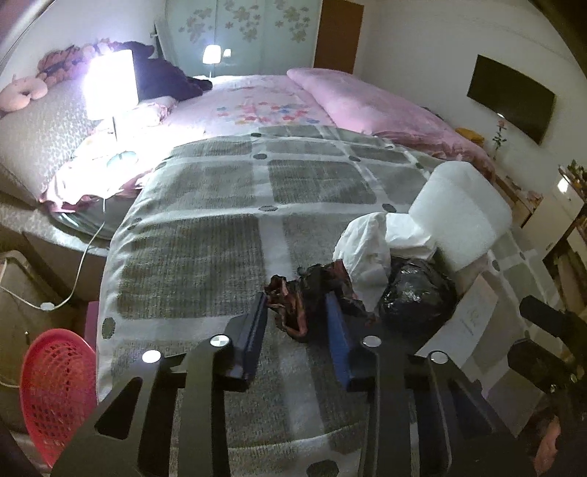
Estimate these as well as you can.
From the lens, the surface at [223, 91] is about 44.7in away.
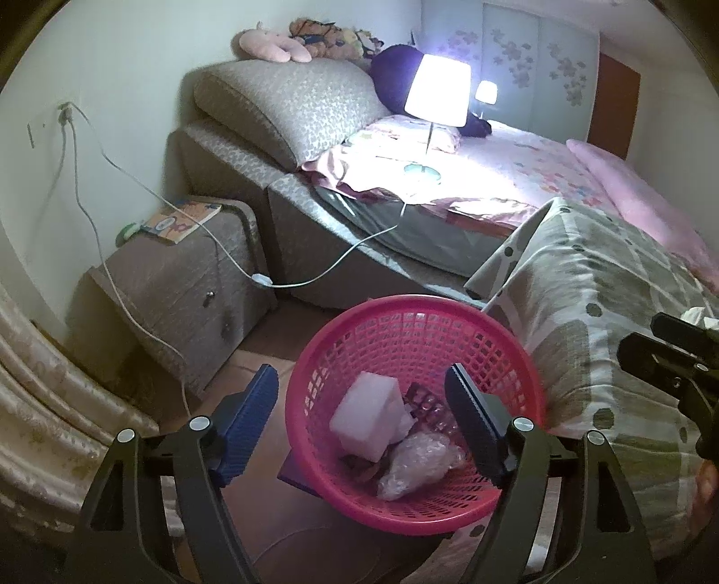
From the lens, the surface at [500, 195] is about 25.5in away.
